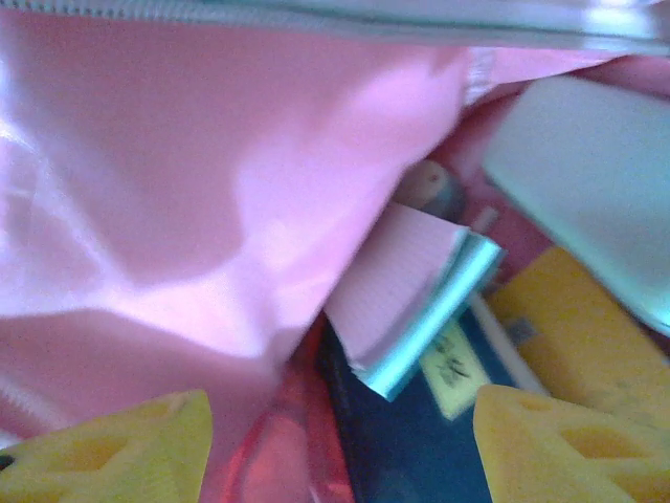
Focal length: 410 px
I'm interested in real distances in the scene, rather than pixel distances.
[INFO] point (x=419, y=315) to point (x=74, y=443) straight line: 15.4 cm.
[INFO] 3D dist point (x=197, y=431) to point (x=182, y=400): 0.8 cm.
[INFO] straight-line distance point (x=482, y=245) to point (x=544, y=471): 13.4 cm.
[INFO] point (x=433, y=296) or point (x=74, y=443) nearer camera: Point (x=74, y=443).
[INFO] depth reading for point (x=544, y=471): 6.4 cm.
[INFO] relative depth point (x=482, y=245) wrt point (x=197, y=431): 10.3 cm.
[INFO] point (x=182, y=400) depth: 8.3 cm.
